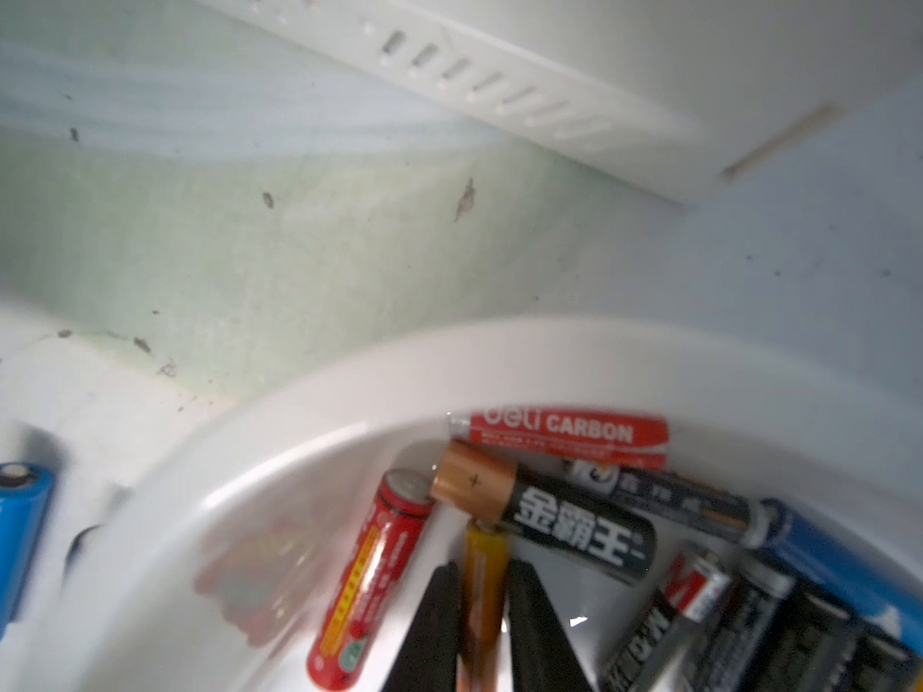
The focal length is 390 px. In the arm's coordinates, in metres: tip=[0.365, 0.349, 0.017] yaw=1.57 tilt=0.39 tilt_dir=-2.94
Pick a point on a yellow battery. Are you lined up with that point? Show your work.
Yellow battery: pixel (485, 541)
Where the gripper would land: (472, 576)
Gap right in the image ~ 0.004 m
Gap up in the image ~ 0.015 m
Image right, in the arm's axes = (cos(yaw), sin(yaw)) = (cos(1.57), sin(1.57)) = (0.001, 1.000)
Image up, in the arm's axes = (-sin(yaw), cos(yaw)) = (-1.000, 0.001)
Move = gap right * image right + gap up * image up = 0.004 * (0.001, 1.000) + 0.015 * (-1.000, 0.001) = (-0.015, 0.004) m
Target = tip + move = (0.365, 0.349) + (-0.015, 0.004) = (0.350, 0.353) m
Length of the move = sqrt((-0.015)**2 + 0.004**2) = 0.016 m
Lined up (within 0.02 m)? 0.016 < 0.02, so yes
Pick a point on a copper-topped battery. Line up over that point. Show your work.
Copper-topped battery: pixel (473, 484)
Where the gripper would land: (472, 576)
Gap right in the image ~ 0.001 m
Gap up in the image ~ 0.027 m
Image right, in the arm's axes = (cos(yaw), sin(yaw)) = (cos(1.57), sin(1.57)) = (0.001, 1.000)
Image up, in the arm's axes = (-sin(yaw), cos(yaw)) = (-1.000, 0.001)
Move = gap right * image right + gap up * image up = 0.001 * (0.001, 1.000) + 0.027 * (-1.000, 0.001) = (-0.027, 0.001) m
Target = tip + move = (0.365, 0.349) + (-0.027, 0.001) = (0.338, 0.350) m
Length of the move = sqrt((-0.027)**2 + 0.001**2) = 0.027 m
Lined up already (within 0.02 m)? 0.027 >= 0.02, so no
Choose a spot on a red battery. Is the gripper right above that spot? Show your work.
Red battery: pixel (400, 510)
Where the gripper would land: (472, 576)
Gap right in the image ~ -0.015 m
Gap up in the image ~ 0.020 m
Image right, in the arm's axes = (cos(yaw), sin(yaw)) = (cos(1.57), sin(1.57)) = (0.001, 1.000)
Image up, in the arm's axes = (-sin(yaw), cos(yaw)) = (-1.000, 0.001)
Move = gap right * image right + gap up * image up = -0.015 * (0.001, 1.000) + 0.020 * (-1.000, 0.001) = (-0.020, -0.015) m
Target = tip + move = (0.365, 0.349) + (-0.020, -0.015) = (0.345, 0.334) m
Length of the move = sqrt((-0.020)**2 + (-0.015)**2) = 0.025 m
Lined up (within 0.02 m)? 0.025 >= 0.02, so no
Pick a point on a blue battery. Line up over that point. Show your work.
Blue battery: pixel (800, 544)
Where the gripper would land: (472, 576)
Gap right in the image ~ 0.071 m
Gap up in the image ~ 0.014 m
Image right, in the arm's axes = (cos(yaw), sin(yaw)) = (cos(1.57), sin(1.57)) = (0.001, 1.000)
Image up, in the arm's axes = (-sin(yaw), cos(yaw)) = (-1.000, 0.001)
Move = gap right * image right + gap up * image up = 0.071 * (0.001, 1.000) + 0.014 * (-1.000, 0.001) = (-0.014, 0.071) m
Target = tip + move = (0.365, 0.349) + (-0.014, 0.071) = (0.351, 0.420) m
Length of the move = sqrt((-0.014)**2 + 0.071**2) = 0.072 m
Lined up already (within 0.02 m)? 0.072 >= 0.02, so no
